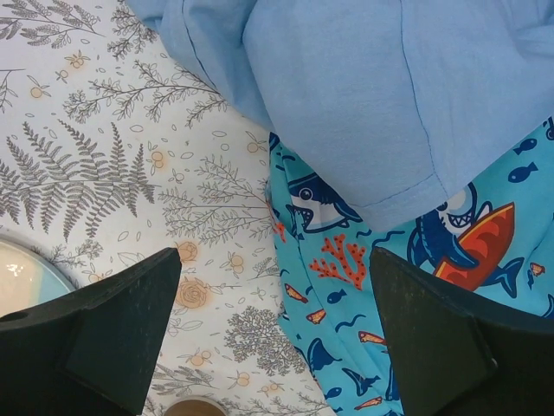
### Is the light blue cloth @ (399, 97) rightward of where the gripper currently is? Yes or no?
Yes.

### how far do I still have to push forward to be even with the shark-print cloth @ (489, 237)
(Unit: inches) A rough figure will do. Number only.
2

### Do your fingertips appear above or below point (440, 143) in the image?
Below.

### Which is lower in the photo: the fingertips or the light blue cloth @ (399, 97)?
The fingertips.

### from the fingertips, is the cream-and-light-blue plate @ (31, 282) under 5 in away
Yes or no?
No.

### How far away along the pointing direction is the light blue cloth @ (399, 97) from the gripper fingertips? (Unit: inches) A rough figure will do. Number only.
3

